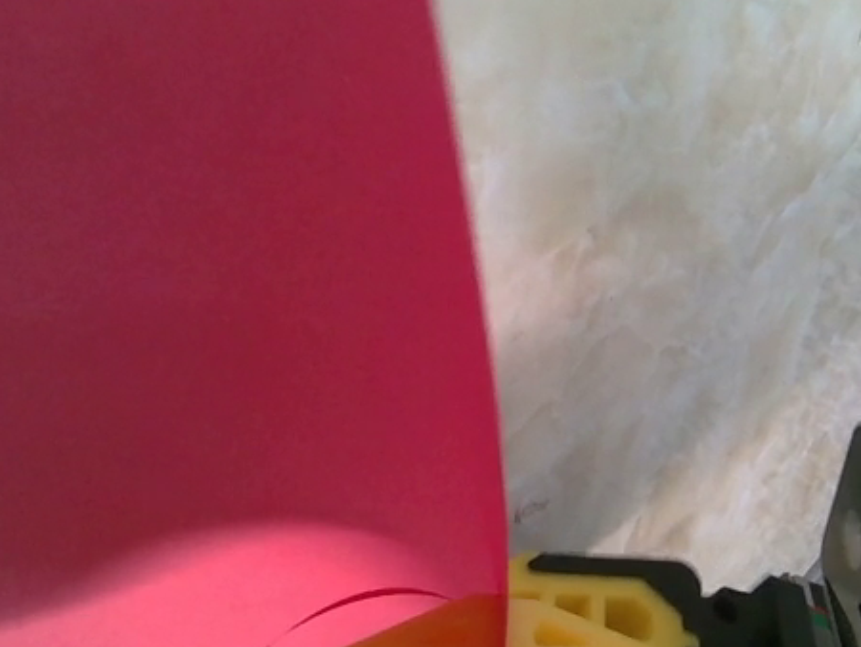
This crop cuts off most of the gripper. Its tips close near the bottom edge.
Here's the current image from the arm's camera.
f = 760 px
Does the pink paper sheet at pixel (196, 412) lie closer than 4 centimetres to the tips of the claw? No
